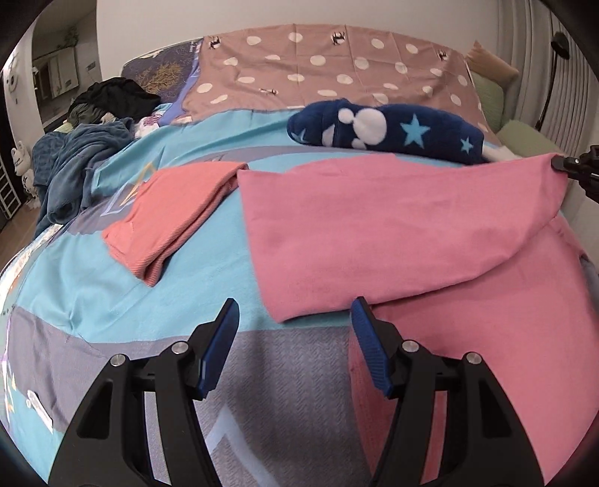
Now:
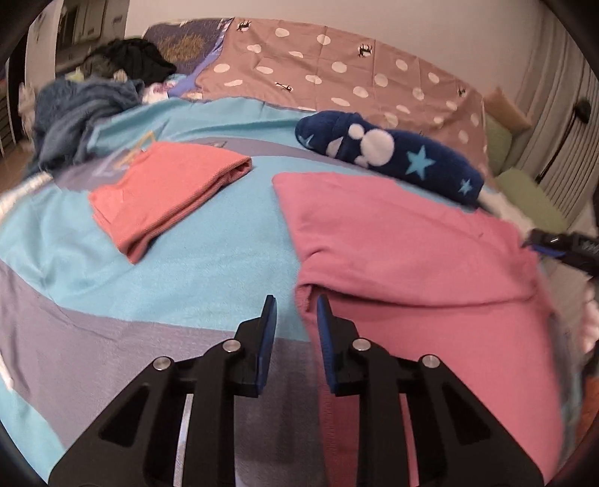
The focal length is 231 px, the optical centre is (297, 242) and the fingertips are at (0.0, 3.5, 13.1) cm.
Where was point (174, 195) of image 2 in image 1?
[180, 214]
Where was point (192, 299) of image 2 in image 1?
[210, 306]
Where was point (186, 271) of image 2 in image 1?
[201, 281]
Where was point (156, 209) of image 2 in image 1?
[165, 231]
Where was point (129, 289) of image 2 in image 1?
[151, 310]
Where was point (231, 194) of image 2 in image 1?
[234, 201]
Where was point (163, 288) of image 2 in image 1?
[182, 302]
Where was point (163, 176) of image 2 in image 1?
[167, 200]
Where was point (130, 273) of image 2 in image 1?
[150, 295]
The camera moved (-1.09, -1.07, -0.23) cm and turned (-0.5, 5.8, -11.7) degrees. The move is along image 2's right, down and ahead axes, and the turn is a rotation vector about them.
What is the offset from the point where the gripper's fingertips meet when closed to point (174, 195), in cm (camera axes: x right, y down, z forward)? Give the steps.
Same point in image 1: (180, 214)
Lens distortion: too large to triangulate
Depth by eye ≈ 22.5 cm
Right of the camera ≈ -13.5 cm
Down from the camera ≈ -5.2 cm
From the fingertips = (right, down, depth) - fingertips = (-13.5, -5.2, 22.5) - (0.0, 3.5, 13.1) = (-13.5, -8.7, 9.4) cm
Is that point where the fingertips would close? no
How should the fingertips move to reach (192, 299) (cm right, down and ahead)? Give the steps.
Same point in image 1: (210, 306)
Lens distortion: too large to triangulate
Depth by eye ≈ 14.6 cm
Right of the camera ≈ -7.3 cm
Down from the camera ≈ 4.0 cm
From the fingertips = (right, down, depth) - fingertips = (-7.3, 4.0, 14.6) - (0.0, 3.5, 13.1) = (-7.3, 0.5, 1.5) cm
Is that point where the fingertips would close? no
